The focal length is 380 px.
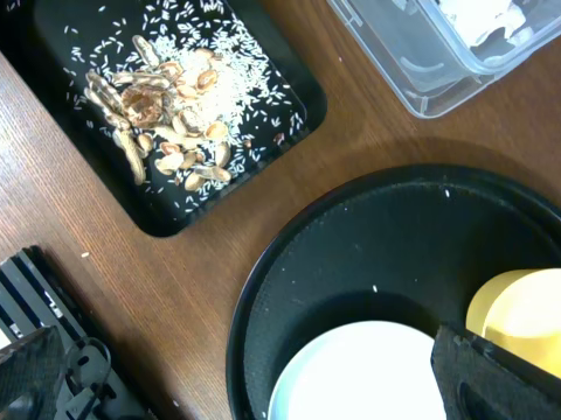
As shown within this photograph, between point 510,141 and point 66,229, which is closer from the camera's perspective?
point 66,229

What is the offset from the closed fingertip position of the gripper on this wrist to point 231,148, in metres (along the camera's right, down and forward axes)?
(-0.037, -0.090, 0.248)

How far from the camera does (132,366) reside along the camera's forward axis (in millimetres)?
351

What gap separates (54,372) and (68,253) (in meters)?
0.29

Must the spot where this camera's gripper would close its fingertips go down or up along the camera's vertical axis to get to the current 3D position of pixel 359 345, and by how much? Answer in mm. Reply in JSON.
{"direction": "down", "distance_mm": 94}

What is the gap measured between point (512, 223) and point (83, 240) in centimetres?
40.2

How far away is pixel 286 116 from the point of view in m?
0.35

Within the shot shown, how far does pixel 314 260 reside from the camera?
1.172 feet

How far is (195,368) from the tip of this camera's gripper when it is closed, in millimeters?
295

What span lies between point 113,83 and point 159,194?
4.23 inches

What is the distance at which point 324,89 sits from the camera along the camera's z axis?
352mm

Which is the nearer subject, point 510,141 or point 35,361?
point 35,361

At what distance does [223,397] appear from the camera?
360mm

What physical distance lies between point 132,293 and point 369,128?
269 millimetres

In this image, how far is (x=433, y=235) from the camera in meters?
0.37

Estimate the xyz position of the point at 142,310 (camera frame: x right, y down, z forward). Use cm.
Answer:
(-13.1, 9.5, 34.8)

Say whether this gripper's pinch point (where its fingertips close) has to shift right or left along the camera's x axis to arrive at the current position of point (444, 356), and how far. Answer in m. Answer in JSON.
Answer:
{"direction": "right", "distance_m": 0.047}

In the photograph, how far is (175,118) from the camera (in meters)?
0.33

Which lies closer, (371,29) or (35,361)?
(35,361)

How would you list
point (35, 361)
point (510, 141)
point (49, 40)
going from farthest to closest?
point (510, 141), point (49, 40), point (35, 361)

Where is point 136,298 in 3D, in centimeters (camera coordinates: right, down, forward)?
(-13.6, 8.3, 34.7)

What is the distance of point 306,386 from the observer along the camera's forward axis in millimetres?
360

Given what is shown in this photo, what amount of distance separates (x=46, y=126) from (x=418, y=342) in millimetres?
398

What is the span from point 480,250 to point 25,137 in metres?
0.44

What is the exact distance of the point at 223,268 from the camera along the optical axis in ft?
1.16

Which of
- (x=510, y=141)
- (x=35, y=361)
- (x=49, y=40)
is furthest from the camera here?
(x=510, y=141)

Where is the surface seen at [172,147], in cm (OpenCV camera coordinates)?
(-9.8, -5.6, 33.5)
